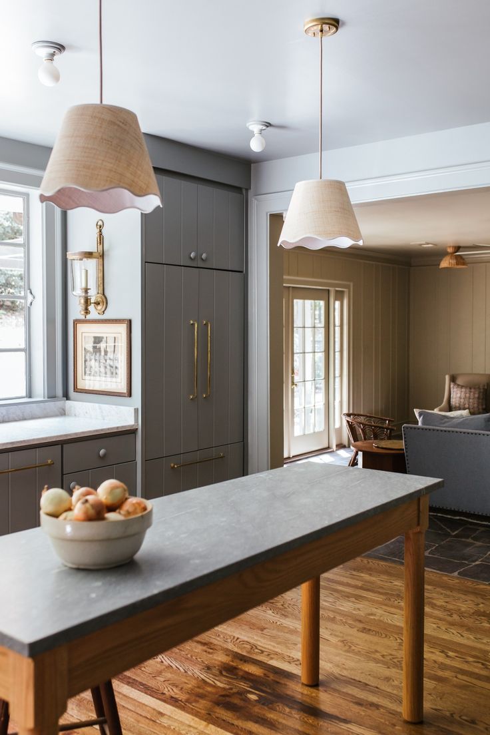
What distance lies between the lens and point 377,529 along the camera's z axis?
2.27 m

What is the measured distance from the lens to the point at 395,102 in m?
3.60

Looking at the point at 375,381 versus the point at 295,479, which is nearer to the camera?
the point at 295,479

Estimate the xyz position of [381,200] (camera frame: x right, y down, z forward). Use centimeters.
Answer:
(86, -105, 437)

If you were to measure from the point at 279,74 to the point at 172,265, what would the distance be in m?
1.50

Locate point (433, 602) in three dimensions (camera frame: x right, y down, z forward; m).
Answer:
(0.99, 1.24, 3.67)

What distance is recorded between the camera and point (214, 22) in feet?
8.83

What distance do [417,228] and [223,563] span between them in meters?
6.59

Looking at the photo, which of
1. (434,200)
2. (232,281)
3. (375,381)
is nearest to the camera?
(232,281)

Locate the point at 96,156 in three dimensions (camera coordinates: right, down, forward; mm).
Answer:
(-349, -497, 1637)

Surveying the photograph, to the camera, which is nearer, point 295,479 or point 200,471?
point 295,479

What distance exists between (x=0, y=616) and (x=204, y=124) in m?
3.29

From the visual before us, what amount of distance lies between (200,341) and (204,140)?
4.21 feet

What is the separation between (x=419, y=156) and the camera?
13.8 ft

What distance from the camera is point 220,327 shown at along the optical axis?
4785mm

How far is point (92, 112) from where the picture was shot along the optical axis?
1.66 metres

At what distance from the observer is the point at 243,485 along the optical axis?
249 cm

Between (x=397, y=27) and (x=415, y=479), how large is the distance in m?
1.77

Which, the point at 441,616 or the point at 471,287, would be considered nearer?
the point at 441,616

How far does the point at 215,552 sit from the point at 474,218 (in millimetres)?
6020

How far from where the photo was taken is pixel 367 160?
441 cm

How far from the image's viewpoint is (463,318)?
10.4 m

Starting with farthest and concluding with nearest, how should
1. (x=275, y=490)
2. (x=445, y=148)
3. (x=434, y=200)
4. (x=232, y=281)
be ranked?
1. (x=434, y=200)
2. (x=232, y=281)
3. (x=445, y=148)
4. (x=275, y=490)
